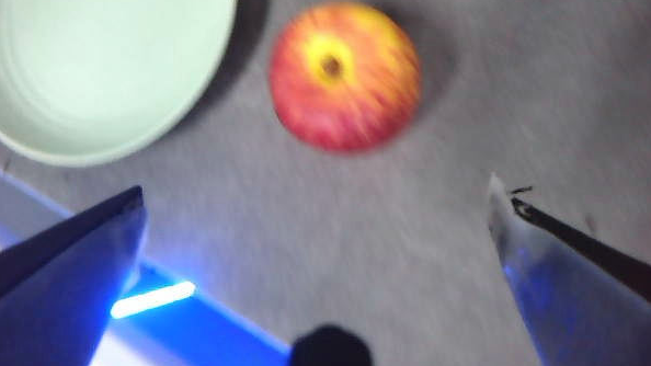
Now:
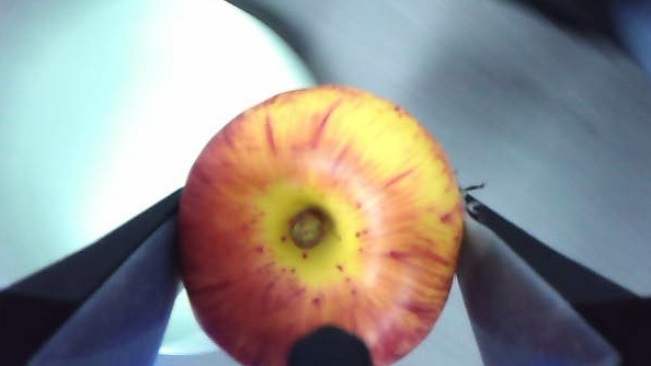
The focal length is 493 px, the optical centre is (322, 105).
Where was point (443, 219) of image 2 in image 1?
moved
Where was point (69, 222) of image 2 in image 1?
[28, 67]
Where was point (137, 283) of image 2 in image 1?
on the gripper
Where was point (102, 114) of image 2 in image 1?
out of view
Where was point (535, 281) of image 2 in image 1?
on the gripper
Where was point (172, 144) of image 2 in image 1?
out of view
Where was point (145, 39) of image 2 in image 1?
out of view
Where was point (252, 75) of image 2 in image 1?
out of view
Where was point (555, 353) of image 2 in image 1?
on the gripper
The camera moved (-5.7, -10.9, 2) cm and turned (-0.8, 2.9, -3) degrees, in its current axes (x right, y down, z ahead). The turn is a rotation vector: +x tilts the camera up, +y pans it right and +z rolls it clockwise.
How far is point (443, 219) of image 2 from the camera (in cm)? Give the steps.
Match in image 1: it moved, so can't triangulate
Estimated depth ≈ 11.6 cm
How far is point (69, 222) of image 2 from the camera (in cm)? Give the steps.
Match in image 1: (28, 67)
Lens distortion: small
Corrected for the turn = (28, 67) rotated by (0.8, -2.9, 3) degrees = (-5, 42)
Disparity in y = 42 - 222 = -180 px
Pixels from centre = 42 - 105 = -63 px
Depth = (focal length × move down - pixels from centre × move ahead) / disparity = (493 × (-10.9) - (-63) × 2) / (-180) = (-5373.7 - (-126)) / (-180) = -5247.7 / (-180) = 29.2 cm
